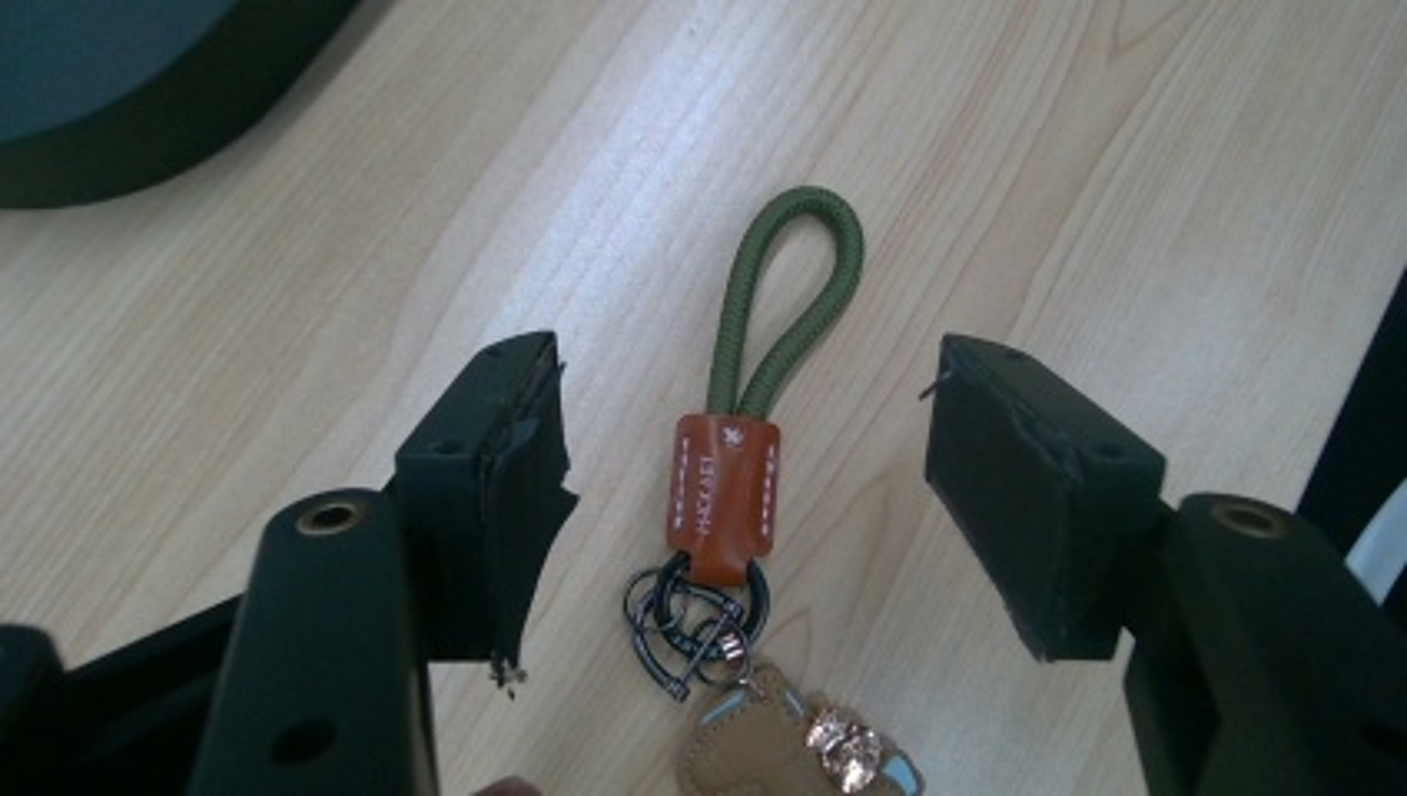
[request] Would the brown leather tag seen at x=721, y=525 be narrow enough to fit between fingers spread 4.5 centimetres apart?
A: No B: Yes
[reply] B: Yes
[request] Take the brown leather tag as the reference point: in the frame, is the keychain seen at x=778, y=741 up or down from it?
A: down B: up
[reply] A: down
